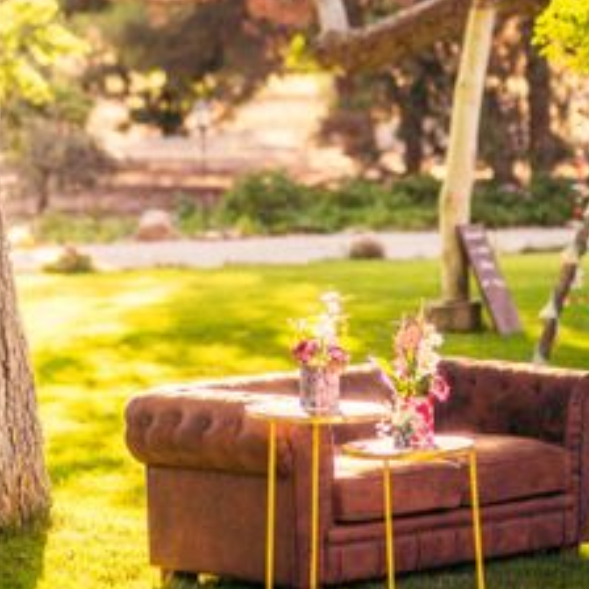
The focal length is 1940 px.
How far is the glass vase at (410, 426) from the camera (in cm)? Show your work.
Opposite edges: (414, 398), (414, 450)
Physical span ≈ 20.6 cm
Span in the image = 450 − 398 = 52 px
Depth = focal length × physical span / span in the image = 1940 × 20.6 / 52 = 768.5 cm
